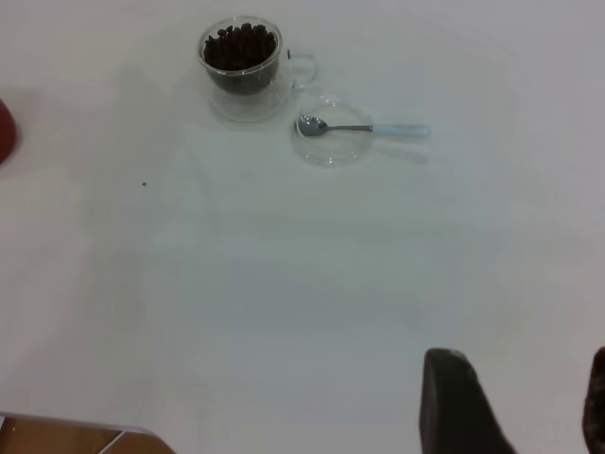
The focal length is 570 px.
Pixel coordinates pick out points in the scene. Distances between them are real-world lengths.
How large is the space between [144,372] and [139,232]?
0.457 ft

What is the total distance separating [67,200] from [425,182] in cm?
35.7

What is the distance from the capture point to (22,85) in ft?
2.19

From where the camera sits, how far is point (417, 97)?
0.62 m

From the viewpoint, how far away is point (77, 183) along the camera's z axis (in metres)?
0.59

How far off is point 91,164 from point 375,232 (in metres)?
0.30

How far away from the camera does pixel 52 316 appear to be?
516 mm

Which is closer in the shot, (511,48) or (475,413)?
(475,413)

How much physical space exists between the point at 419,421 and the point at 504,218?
8.15 inches

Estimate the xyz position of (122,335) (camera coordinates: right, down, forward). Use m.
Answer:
(-0.153, 0.089, 0.503)

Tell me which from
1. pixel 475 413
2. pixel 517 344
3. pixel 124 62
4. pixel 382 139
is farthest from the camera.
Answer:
pixel 124 62

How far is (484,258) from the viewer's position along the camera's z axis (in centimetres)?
51.7

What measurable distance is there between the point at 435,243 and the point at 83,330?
323 millimetres

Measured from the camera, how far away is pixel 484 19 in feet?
2.21

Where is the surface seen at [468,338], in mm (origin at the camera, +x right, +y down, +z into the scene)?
(142, 88, 481)

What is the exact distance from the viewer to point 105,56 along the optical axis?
682 millimetres

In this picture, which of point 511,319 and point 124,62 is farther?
point 124,62

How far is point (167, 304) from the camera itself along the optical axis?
0.52 meters

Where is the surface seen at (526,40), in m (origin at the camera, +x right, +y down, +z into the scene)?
(0.256, -0.216, 0.653)

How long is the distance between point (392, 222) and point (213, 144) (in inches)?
8.16

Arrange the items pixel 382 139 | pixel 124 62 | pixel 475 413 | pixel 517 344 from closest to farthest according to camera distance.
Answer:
pixel 475 413, pixel 517 344, pixel 382 139, pixel 124 62

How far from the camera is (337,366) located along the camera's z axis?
0.48 meters

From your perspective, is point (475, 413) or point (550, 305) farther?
point (550, 305)
